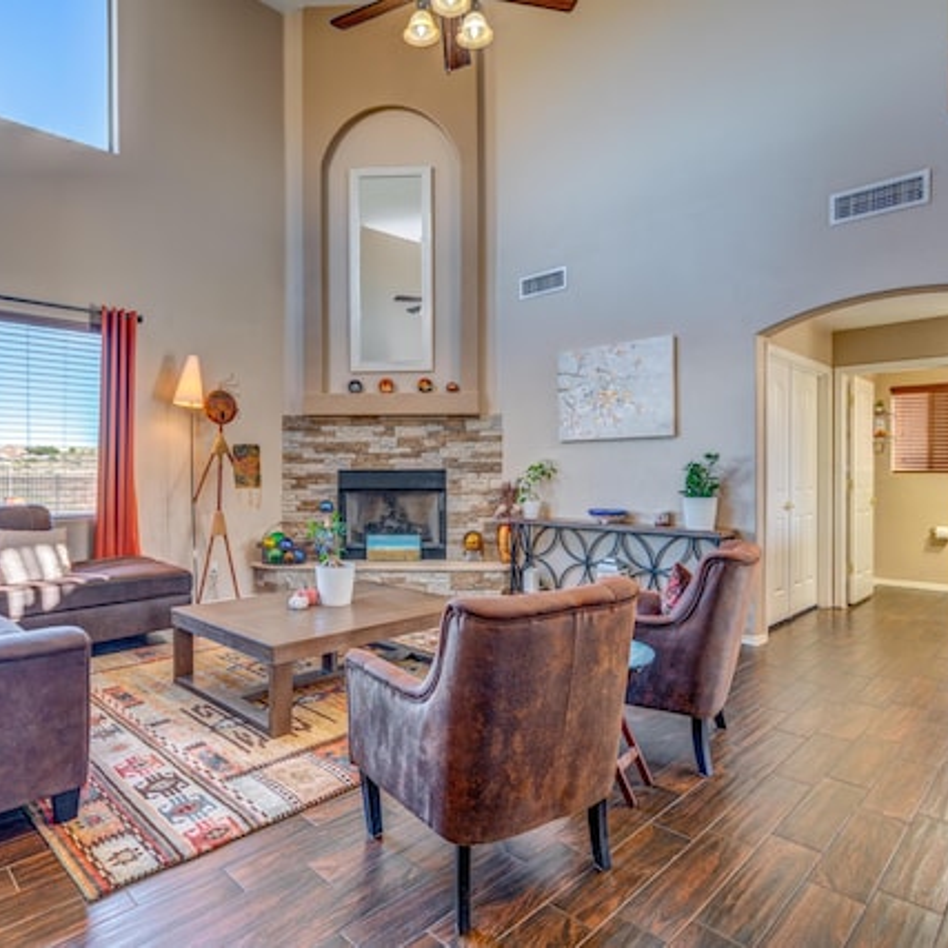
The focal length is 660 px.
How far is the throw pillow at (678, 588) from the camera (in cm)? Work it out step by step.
Endpoints: (686, 566), (662, 613)
Actual span ~ 24.7 cm
Apparent span = sqrt((686 - 662)**2 + (613 - 566)**2) = 53 px
Depth = focal length * actual span / apparent span = 660 * 24.7 / 53 = 307.6 cm
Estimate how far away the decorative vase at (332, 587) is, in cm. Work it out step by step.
Endpoints: (335, 562), (335, 607)
Actual span ~ 24.8 cm
Apparent span = 607 - 562 = 45 px
Depth = focal length * actual span / apparent span = 660 * 24.8 / 45 = 363.7 cm
